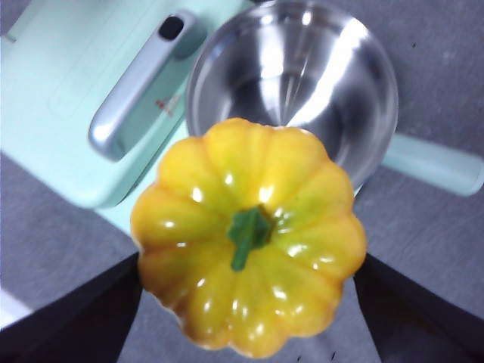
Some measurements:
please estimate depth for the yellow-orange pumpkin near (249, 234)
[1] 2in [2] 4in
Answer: [2] 4in
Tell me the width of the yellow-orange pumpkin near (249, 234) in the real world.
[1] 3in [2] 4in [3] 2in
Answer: [1] 3in
